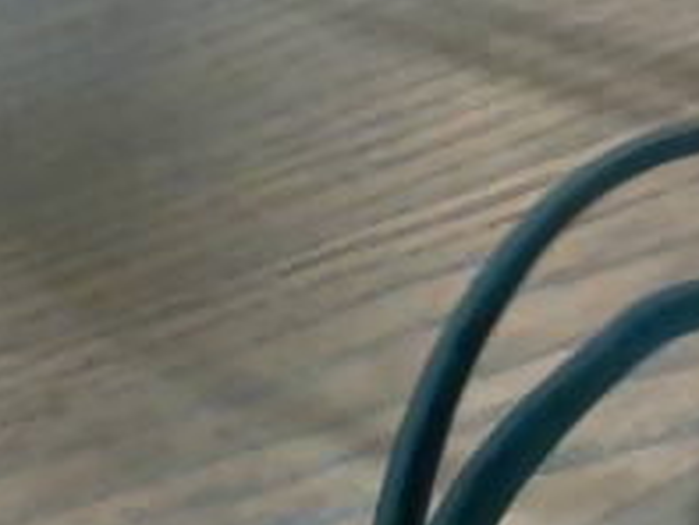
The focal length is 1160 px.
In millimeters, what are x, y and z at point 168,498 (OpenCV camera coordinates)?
(-45, 58, 285)

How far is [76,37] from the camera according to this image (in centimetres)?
32.0

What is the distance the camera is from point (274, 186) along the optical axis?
31.1 cm

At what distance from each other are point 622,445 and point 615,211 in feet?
0.212

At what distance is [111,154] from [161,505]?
94 mm

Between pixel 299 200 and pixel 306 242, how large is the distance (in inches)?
0.48

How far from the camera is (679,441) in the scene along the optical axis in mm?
298

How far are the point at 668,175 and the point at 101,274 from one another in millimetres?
157

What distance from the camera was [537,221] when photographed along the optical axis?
313 millimetres

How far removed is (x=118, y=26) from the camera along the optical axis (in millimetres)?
322

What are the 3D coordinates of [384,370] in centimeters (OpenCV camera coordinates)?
(0.9, 2.8, 29.8)

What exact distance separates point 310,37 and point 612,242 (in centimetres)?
10.1

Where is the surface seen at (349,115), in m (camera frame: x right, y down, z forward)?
(0.000, -0.040, 0.319)

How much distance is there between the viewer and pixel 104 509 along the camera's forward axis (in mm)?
284

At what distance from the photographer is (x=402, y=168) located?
1.034 feet

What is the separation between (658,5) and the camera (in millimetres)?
336

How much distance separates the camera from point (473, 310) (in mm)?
300
